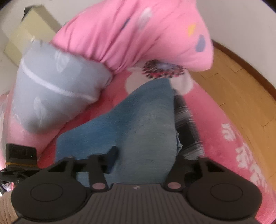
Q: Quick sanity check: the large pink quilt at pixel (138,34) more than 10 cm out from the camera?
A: Yes.
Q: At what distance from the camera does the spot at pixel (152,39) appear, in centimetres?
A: 21.4 cm.
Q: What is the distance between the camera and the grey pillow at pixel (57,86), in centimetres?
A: 21.5 cm.
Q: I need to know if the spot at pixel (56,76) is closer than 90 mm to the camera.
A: No.
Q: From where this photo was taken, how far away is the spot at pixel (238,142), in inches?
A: 5.8 in.
